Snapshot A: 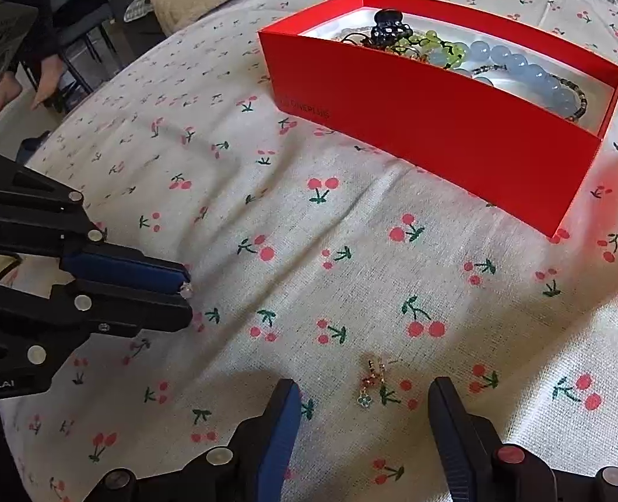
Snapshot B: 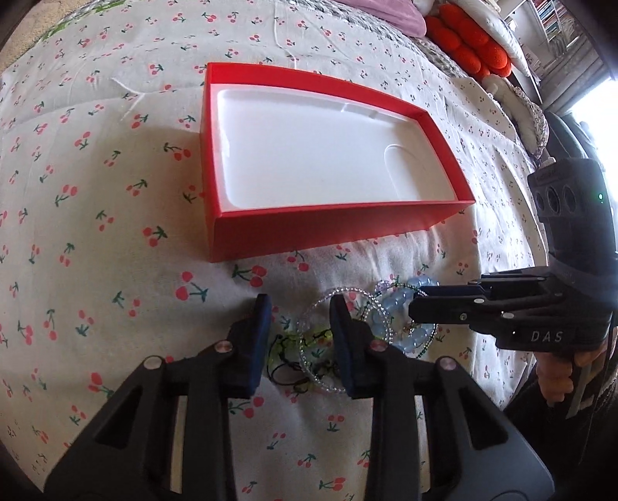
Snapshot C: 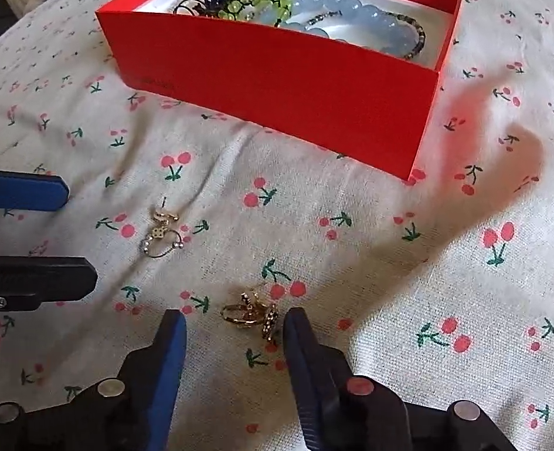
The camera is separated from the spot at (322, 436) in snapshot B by 10.4 centimetres.
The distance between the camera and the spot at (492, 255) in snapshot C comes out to 11.3 centimetres.
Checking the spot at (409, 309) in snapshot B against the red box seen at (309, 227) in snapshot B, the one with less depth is the red box seen at (309, 227) in snapshot B.
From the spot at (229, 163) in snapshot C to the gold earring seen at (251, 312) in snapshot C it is 6.9 centimetres.
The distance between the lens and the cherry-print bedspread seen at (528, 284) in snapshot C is 10.8 centimetres.
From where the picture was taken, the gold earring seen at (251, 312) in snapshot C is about 12.8 centimetres away.
